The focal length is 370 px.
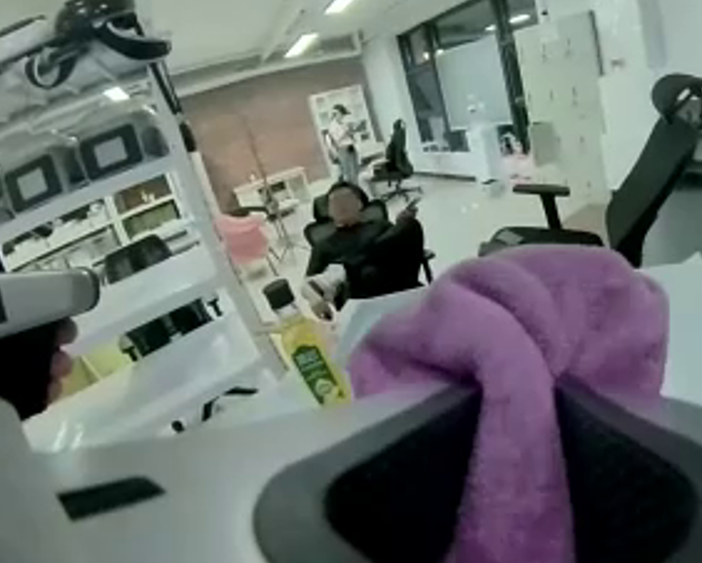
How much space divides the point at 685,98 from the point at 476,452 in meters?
1.148

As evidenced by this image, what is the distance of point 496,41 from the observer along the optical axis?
3.737m

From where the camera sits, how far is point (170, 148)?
49.08 inches

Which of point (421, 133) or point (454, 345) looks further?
point (421, 133)

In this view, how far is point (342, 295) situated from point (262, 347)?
0.366 m

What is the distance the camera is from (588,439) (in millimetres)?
76

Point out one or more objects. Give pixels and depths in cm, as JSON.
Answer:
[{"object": "cloth", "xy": [521, 379], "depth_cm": 9.2}]

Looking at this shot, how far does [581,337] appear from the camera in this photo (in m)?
0.095

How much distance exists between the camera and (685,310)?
1.260 feet

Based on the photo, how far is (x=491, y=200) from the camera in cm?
393.2

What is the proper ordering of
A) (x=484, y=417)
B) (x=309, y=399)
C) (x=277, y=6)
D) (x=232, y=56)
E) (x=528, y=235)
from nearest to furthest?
1. (x=484, y=417)
2. (x=309, y=399)
3. (x=528, y=235)
4. (x=277, y=6)
5. (x=232, y=56)

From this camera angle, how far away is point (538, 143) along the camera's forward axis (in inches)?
117.58

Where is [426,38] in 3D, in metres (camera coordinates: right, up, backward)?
(0.819, 3.334, -4.546)

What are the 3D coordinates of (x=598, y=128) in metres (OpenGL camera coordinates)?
(1.933, 1.221, -2.406)

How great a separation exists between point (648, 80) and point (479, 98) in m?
2.849

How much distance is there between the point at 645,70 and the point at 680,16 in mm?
568

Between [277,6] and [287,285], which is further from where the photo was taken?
[277,6]

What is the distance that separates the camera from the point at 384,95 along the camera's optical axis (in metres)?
5.409
